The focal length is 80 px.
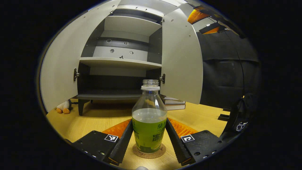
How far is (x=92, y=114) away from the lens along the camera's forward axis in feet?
0.968

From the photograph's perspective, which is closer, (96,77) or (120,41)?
(96,77)

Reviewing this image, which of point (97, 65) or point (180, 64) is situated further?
point (97, 65)

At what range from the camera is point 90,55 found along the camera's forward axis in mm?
346

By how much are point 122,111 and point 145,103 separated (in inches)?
14.48

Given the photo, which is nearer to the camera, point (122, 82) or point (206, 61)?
point (122, 82)

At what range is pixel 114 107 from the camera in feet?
1.420

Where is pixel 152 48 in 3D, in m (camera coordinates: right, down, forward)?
(0.015, -0.364, 0.568)

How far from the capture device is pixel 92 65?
1.139 ft

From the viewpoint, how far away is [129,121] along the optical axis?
12.7 centimetres

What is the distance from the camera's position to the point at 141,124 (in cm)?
9.9

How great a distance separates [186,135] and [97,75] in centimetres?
59.5

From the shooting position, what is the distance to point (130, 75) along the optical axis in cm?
56.5

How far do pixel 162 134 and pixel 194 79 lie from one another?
0.777ft

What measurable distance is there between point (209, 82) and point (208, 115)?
80.2 centimetres

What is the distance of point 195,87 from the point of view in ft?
0.809

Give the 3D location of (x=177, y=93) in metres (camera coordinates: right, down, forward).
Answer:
(0.121, 0.035, 0.321)
